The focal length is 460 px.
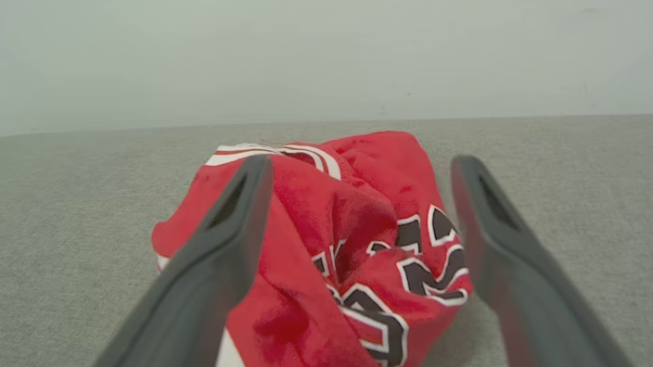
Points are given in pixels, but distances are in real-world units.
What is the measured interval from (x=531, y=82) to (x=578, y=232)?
1.180 ft

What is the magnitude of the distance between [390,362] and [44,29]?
0.785 meters

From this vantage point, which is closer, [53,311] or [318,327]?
[318,327]

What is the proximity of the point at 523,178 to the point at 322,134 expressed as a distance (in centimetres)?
21.0

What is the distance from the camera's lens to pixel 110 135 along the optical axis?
0.567 m

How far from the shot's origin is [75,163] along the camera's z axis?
48.7 centimetres

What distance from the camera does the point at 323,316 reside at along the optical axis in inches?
7.37

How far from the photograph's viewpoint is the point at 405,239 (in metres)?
0.253

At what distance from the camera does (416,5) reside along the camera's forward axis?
22.26 inches

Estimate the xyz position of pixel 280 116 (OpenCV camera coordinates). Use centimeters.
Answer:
(-7.1, -10.6, 70.2)

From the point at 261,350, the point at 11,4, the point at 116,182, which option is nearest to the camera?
the point at 261,350

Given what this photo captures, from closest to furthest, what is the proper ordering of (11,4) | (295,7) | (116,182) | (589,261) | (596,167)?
(589,261) < (596,167) < (116,182) < (295,7) < (11,4)

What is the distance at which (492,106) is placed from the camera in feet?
2.013

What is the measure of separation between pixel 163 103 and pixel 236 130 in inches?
11.08

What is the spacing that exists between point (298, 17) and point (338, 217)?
457 mm

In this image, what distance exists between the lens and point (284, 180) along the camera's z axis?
0.228m

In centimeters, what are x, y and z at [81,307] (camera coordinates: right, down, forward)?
(-15.2, 7.6, 29.6)

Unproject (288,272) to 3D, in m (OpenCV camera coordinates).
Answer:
(-0.016, 0.038, 0.198)

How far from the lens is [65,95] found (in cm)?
78.5

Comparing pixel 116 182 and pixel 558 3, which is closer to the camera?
pixel 116 182

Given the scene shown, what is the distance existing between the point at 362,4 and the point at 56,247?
1.453 feet

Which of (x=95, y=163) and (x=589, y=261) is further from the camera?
(x=95, y=163)

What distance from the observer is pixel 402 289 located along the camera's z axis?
0.204 metres
